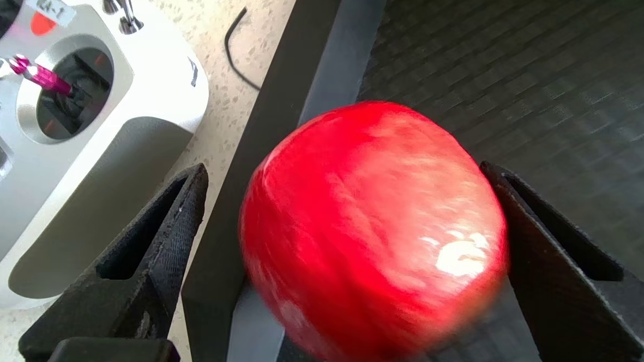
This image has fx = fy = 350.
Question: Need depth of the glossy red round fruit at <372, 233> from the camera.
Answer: 3.3 inches

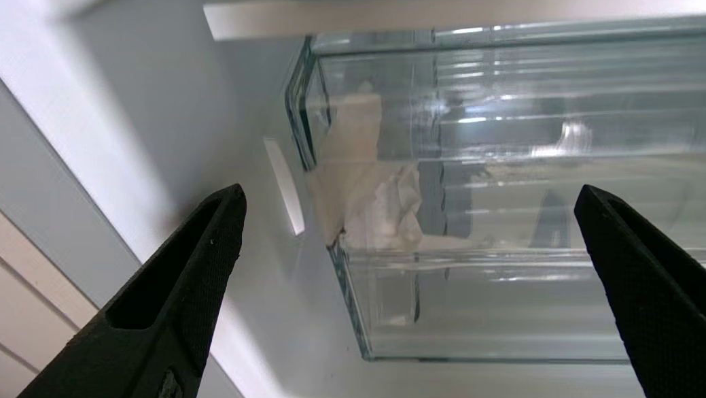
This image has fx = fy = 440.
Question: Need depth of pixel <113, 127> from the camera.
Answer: 4.1 inches

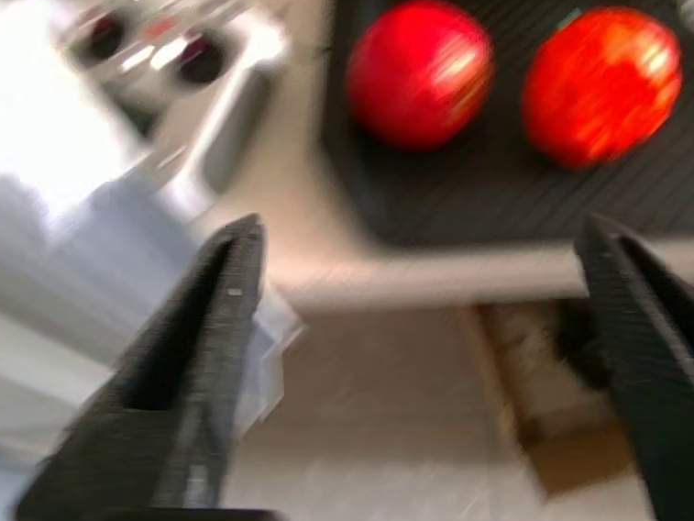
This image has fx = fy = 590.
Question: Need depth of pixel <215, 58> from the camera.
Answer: 15.9 inches

